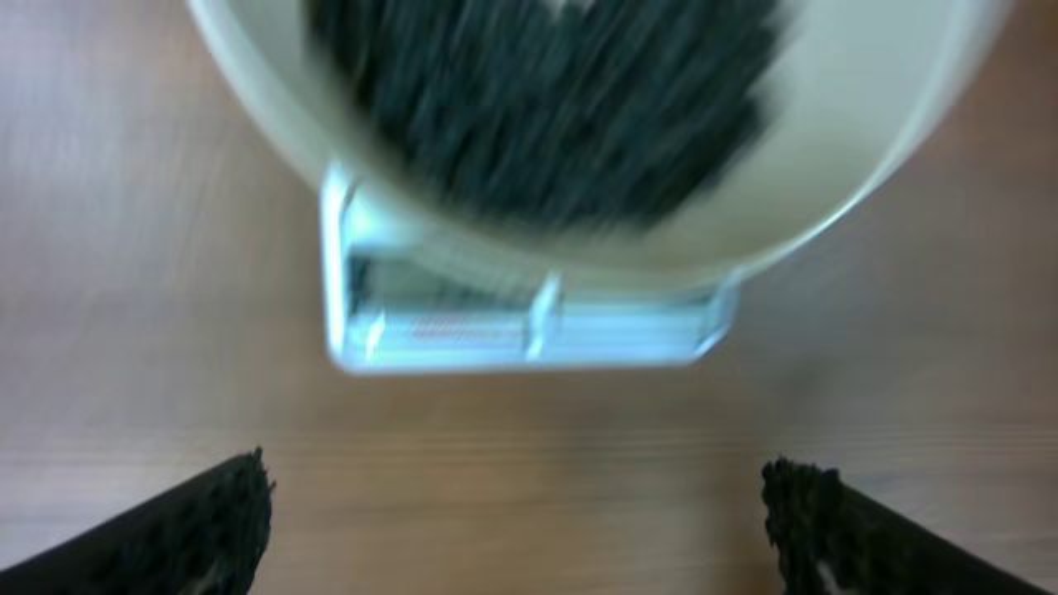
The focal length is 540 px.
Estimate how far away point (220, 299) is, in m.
0.20
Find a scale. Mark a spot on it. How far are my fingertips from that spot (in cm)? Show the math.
Where the fingertips would meet: pixel (524, 488), depth: about 9.5 cm
Scale: pixel (414, 323), depth: about 19.0 cm
Forward = object depth - fingertip depth = 19.0 - 9.5 = 9.5 cm
Right of the fingertips: about -4.0 cm
Down from the fingertips: about -2.5 cm
Distance = sqrt(forward^2 + right^2 + down^2) = sqrt(9.5^2 + (-4.0)^2 + (-2.5)^2) = 10.6 cm
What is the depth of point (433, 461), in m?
0.22
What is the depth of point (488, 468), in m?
0.23
